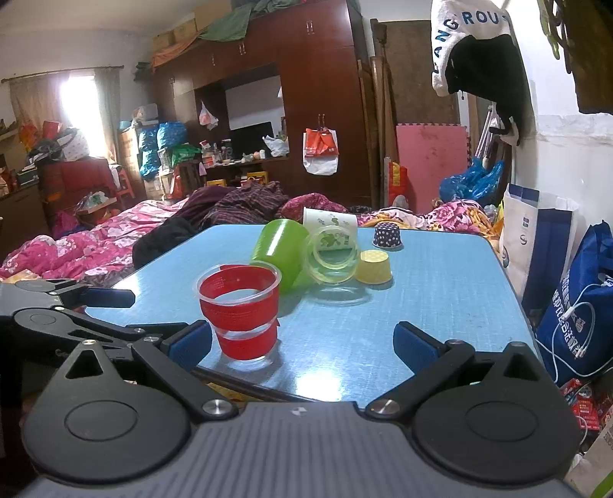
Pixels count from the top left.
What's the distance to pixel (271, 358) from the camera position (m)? 0.251m
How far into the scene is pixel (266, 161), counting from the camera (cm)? 283.6cm
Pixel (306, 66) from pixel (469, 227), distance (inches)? 84.7in
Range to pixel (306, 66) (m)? 2.246m
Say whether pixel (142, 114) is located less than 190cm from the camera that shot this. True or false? false
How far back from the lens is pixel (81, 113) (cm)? 243.5cm
